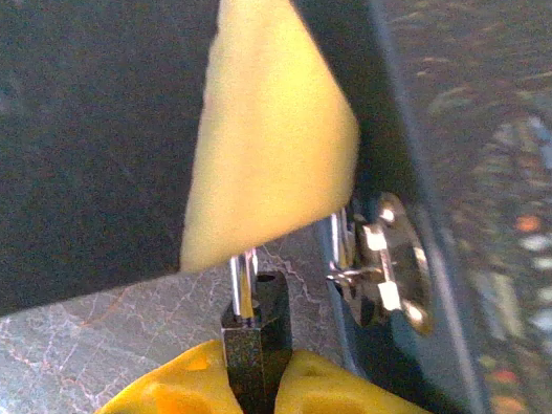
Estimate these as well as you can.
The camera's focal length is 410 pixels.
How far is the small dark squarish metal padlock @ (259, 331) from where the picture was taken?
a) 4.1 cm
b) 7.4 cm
b)
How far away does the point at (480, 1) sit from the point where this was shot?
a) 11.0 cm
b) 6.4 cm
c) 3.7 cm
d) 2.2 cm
b)
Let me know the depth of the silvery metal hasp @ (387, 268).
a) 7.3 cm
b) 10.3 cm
a)
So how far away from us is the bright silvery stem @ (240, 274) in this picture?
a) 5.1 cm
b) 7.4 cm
b)
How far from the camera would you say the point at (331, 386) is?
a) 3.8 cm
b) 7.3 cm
b)
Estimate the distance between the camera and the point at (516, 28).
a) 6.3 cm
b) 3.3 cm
a)
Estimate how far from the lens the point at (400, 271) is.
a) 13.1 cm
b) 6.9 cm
b)
